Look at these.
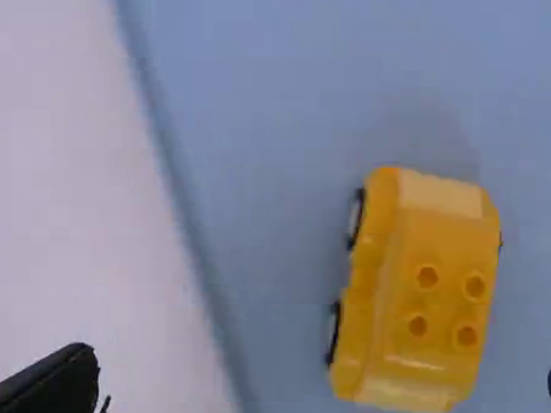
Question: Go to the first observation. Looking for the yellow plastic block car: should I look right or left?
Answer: right

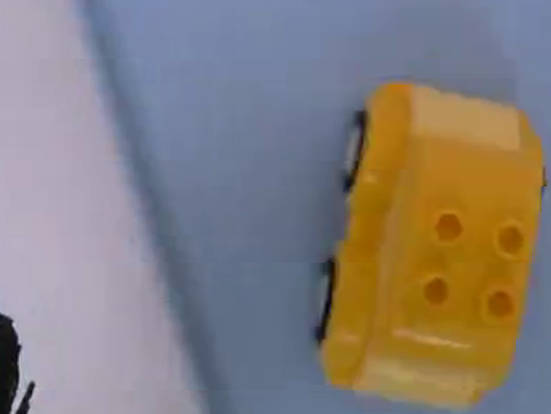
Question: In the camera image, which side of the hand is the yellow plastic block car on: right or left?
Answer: right

